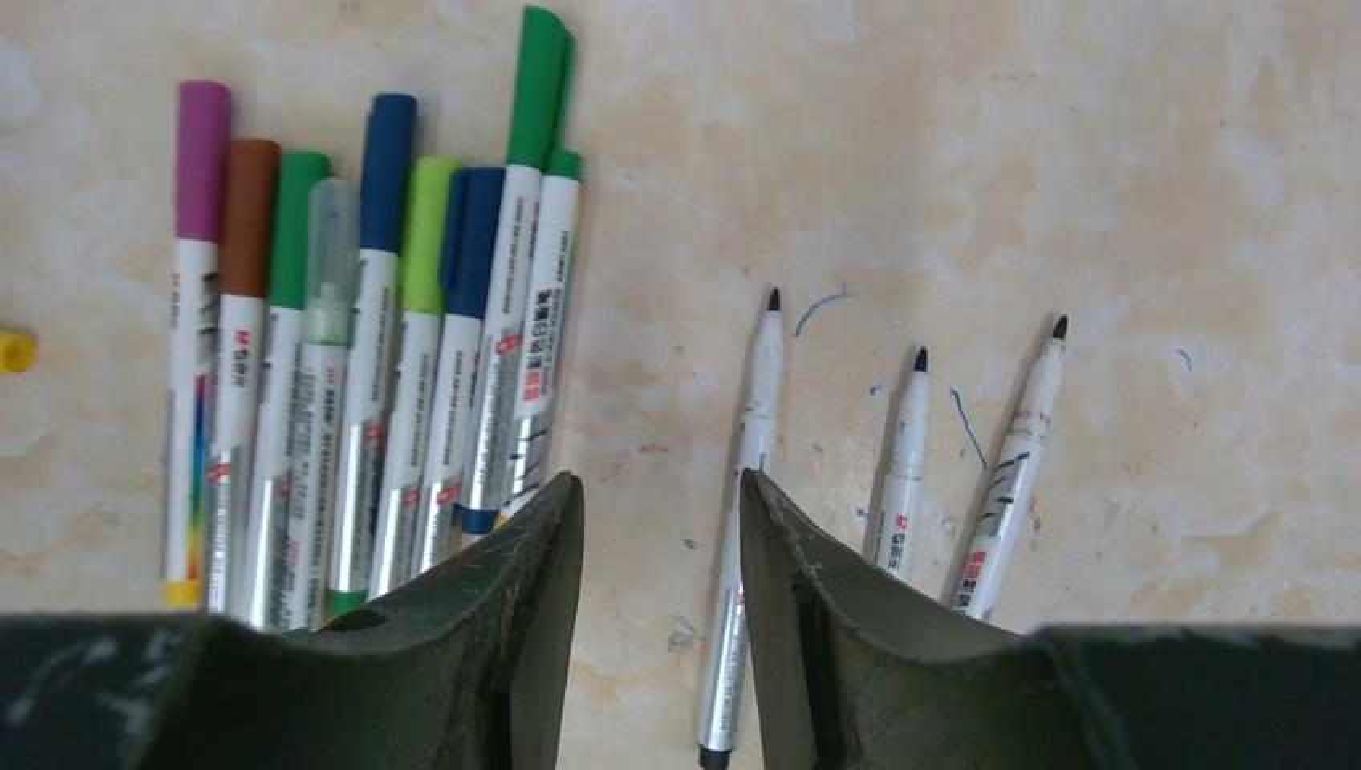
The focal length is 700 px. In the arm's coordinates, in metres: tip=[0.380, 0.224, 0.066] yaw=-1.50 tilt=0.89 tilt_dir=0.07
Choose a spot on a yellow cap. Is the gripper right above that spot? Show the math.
Yellow cap: pixel (16, 344)
Where the gripper would land: (665, 465)
Gap right in the picture ≈ -0.176 m
Gap up in the picture ≈ 0.033 m
Picture right, in the arm's axes = (cos(yaw), sin(yaw)) = (cos(-1.50), sin(-1.50)) = (0.071, -0.997)
Picture up, in the arm's axes = (-sin(yaw), cos(yaw)) = (0.997, 0.071)
Move = gap right * picture right + gap up * picture up = -0.176 * (0.071, -0.997) + 0.033 * (0.997, 0.071) = (0.020, 0.178) m
New position = tip + move = (0.380, 0.224) + (0.020, 0.178) = (0.400, 0.402) m
Distance to move = sqrt(0.020^2 + 0.178^2) = 0.179 m
Lined up (within 0.02 m)? 0.179 >= 0.02, so no
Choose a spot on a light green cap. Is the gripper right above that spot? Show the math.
Light green cap: pixel (427, 199)
Where the gripper would land: (665, 465)
Gap right in the picture ≈ -0.063 m
Gap up in the picture ≈ 0.071 m
Picture right, in the arm's axes = (cos(yaw), sin(yaw)) = (cos(-1.50), sin(-1.50)) = (0.071, -0.997)
Picture up, in the arm's axes = (-sin(yaw), cos(yaw)) = (0.997, 0.071)
Move = gap right * picture right + gap up * picture up = -0.063 * (0.071, -0.997) + 0.071 * (0.997, 0.071) = (0.066, 0.068) m
New position = tip + move = (0.380, 0.224) + (0.066, 0.068) = (0.446, 0.292) m
Distance to move = sqrt(0.066^2 + 0.068^2) = 0.095 m
Lined up (within 0.02 m)? 0.095 >= 0.02, so no
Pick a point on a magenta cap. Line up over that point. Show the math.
Magenta cap: pixel (206, 97)
Where the gripper would land: (665, 465)
Gap right in the picture ≈ -0.121 m
Gap up in the picture ≈ 0.098 m
Picture right, in the arm's axes = (cos(yaw), sin(yaw)) = (cos(-1.50), sin(-1.50)) = (0.071, -0.997)
Picture up, in the arm's axes = (-sin(yaw), cos(yaw)) = (0.997, 0.071)
Move = gap right * picture right + gap up * picture up = -0.121 * (0.071, -0.997) + 0.098 * (0.997, 0.071) = (0.089, 0.128) m
New position = tip + move = (0.380, 0.224) + (0.089, 0.128) = (0.469, 0.352) m
Distance to move = sqrt(0.089^2 + 0.128^2) = 0.156 m
Already lined up (within 0.02 m)? 0.156 >= 0.02, so no
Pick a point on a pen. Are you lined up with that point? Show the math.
Pen: pixel (1023, 448)
Where the gripper would land: (665, 465)
Gap right in the picture ≈ 0.099 m
Gap up in the picture ≈ 0.006 m
Picture right, in the arm's axes = (cos(yaw), sin(yaw)) = (cos(-1.50), sin(-1.50)) = (0.071, -0.997)
Picture up, in the arm's axes = (-sin(yaw), cos(yaw)) = (0.997, 0.071)
Move = gap right * picture right + gap up * picture up = 0.099 * (0.071, -0.997) + 0.006 * (0.997, 0.071) = (0.013, -0.098) m
New position = tip + move = (0.380, 0.224) + (0.013, -0.098) = (0.393, 0.126) m
Distance to move = sqrt(0.013^2 + (-0.098)^2) = 0.099 m
Lined up (within 0.02 m)? 0.099 >= 0.02, so no
